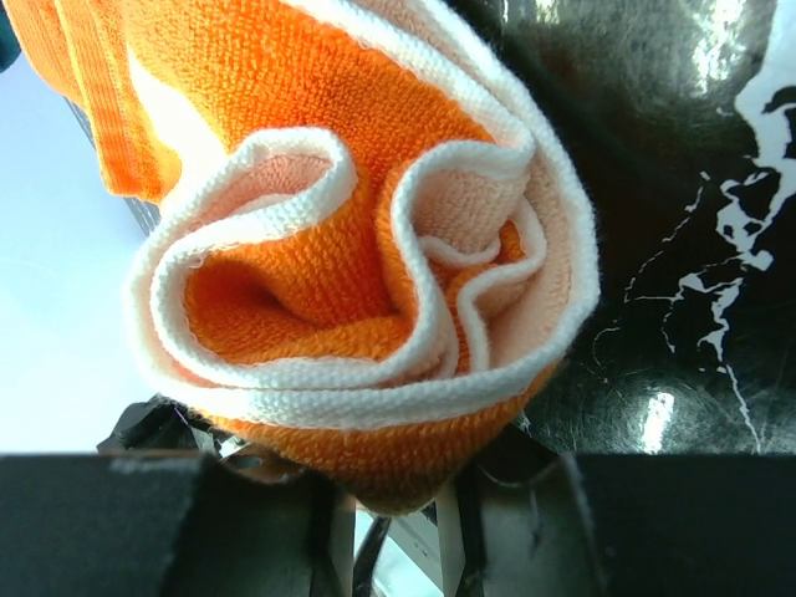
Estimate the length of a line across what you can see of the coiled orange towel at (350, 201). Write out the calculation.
Actual span ≈ 7.3 cm
Opposite edges: (128, 284), (550, 128)
Span in the image = √((550 - 128)² + (284 - 128)²) = 450 px
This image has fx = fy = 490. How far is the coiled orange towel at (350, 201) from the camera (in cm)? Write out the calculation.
Distance from the camera = focal length × actual span / span in the image = 490 × 7.3 / 450 = 7.9 cm
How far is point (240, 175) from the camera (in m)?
0.08
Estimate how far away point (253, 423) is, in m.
0.07
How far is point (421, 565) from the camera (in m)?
0.38
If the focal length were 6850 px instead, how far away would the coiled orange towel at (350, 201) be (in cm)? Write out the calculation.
Distance from the camera = focal length × actual span / span in the image = 6850 × 7.3 / 450 = 111.1 cm
